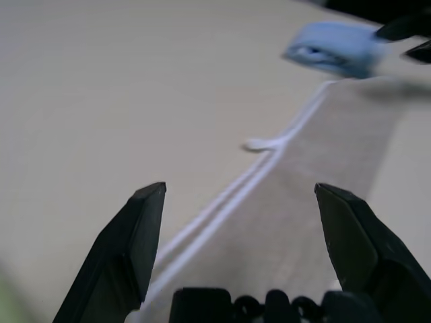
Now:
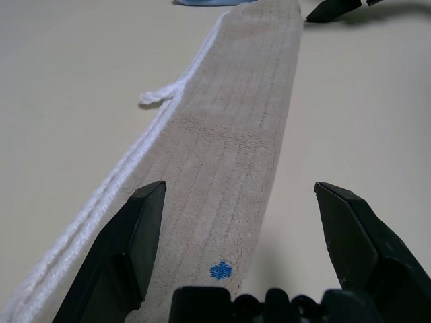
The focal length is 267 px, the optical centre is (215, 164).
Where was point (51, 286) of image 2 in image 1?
[206, 229]
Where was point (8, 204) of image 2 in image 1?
[174, 167]
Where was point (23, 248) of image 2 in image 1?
[184, 199]
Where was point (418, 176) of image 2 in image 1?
out of view
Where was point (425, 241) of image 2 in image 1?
out of view
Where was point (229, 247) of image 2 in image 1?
[325, 248]
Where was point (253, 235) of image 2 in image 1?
hidden
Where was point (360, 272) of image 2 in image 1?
on the gripper
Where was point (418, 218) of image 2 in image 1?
out of view
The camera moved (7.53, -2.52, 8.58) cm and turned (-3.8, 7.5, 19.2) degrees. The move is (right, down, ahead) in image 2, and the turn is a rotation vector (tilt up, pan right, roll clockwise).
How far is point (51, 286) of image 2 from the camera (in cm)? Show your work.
In image 1: (206, 229)
Lens distortion: small
With the camera's turn undone = (206, 229) rotated by (3.8, -7.5, -19.2) degrees = (191, 216)
Disparity in x = 191 - 51 = 140 px
Pixels from centre = 191 - 215 = -24 px
Depth = (focal length * move right - pixels from centre * move ahead) / disparity = (267 * 7.53 - (-24) * 8.58) / 140 = (2010.51 - (-205.92)) / 140 = 2216.43 / 140 = 15.8 cm
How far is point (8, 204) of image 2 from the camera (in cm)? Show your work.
In image 1: (174, 167)
Lens distortion: small
With the camera's turn undone = (174, 167) rotated by (3.8, -7.5, -19.2) degrees = (138, 169)
Disparity in x = 138 - 8 = 130 px
Pixels from centre = 138 - 215 = -77 px
Depth = (focal length * move right - pixels from centre * move ahead) / disparity = (267 * 7.53 - (-77) * 8.58) / 130 = (2010.51 - (-660.66)) / 130 = 2671.17 / 130 = 20.5 cm
